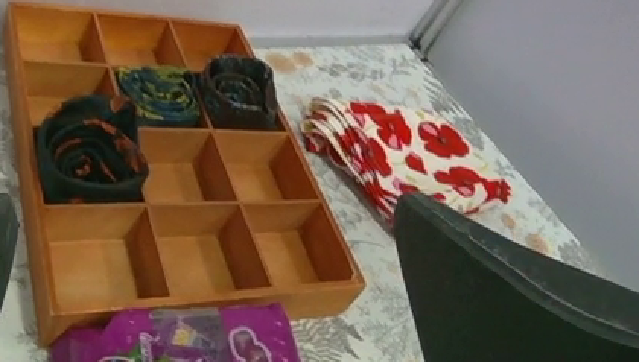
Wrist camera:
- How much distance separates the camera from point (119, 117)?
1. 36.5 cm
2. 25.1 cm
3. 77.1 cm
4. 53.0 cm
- 4
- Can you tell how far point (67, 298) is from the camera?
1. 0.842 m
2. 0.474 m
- 2
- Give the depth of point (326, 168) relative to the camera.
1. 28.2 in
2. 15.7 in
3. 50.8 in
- 1
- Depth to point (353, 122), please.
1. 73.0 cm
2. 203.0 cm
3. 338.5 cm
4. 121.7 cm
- 1
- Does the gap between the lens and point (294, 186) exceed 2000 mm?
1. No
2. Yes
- 1
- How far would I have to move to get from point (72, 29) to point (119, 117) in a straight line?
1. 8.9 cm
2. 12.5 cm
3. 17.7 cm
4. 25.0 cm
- 3
